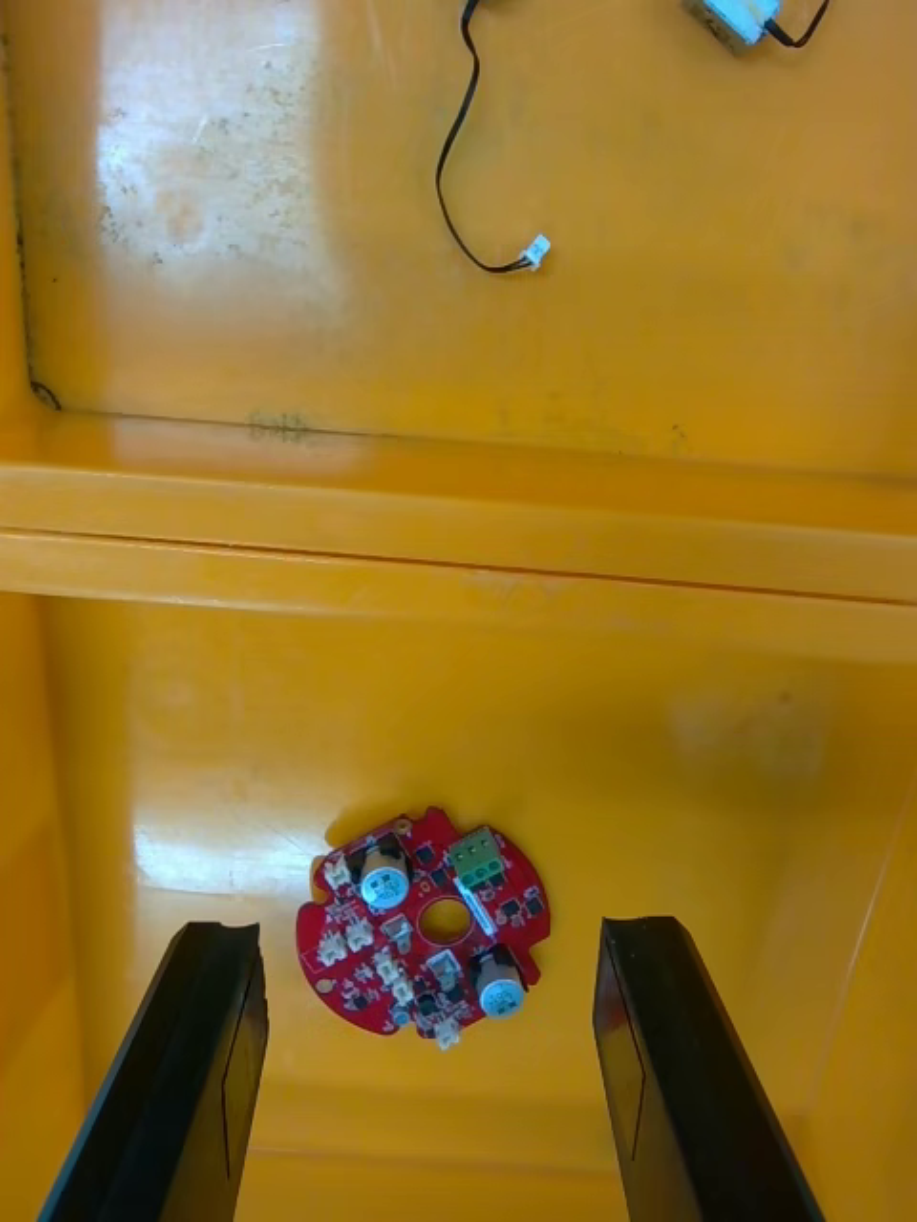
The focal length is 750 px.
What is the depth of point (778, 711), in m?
0.252
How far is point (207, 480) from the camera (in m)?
0.167
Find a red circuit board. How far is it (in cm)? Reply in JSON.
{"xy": [514, 909], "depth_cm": 27.3}
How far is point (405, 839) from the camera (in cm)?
26.1
